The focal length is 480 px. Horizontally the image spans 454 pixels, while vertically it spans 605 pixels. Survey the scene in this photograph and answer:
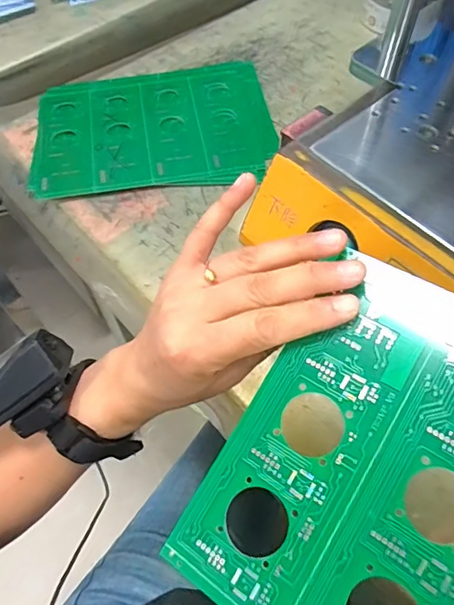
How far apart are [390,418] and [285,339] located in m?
0.058

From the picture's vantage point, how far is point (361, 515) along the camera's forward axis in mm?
206

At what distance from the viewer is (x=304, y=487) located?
21.5cm

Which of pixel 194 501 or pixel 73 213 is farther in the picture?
pixel 73 213

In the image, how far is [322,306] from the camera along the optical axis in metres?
0.226

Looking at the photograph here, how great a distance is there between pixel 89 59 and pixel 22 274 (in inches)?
35.08

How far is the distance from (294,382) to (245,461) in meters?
0.043

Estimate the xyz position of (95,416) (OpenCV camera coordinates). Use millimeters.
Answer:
(-79, 68, 290)

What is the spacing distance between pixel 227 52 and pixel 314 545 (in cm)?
60.9

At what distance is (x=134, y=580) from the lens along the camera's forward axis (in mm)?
513

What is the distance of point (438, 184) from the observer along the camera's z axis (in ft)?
1.237

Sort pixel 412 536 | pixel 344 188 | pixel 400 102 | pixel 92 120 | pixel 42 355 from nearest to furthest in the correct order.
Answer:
pixel 412 536 → pixel 42 355 → pixel 344 188 → pixel 400 102 → pixel 92 120

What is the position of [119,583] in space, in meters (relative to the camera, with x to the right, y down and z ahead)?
(-0.113, 0.294, 0.512)

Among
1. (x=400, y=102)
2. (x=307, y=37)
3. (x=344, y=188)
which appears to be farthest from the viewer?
(x=307, y=37)

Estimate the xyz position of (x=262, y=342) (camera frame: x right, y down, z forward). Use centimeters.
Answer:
(1.7, 1.9, 22.7)

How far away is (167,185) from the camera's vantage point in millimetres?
489

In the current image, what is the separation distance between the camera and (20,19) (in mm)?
674

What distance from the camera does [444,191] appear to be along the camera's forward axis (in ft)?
1.226

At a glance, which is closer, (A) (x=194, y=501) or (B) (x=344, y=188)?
(A) (x=194, y=501)

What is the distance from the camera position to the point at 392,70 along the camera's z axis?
18.59 inches

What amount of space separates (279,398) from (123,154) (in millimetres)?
379

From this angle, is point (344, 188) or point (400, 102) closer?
point (344, 188)

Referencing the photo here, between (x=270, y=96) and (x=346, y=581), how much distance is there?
518 mm
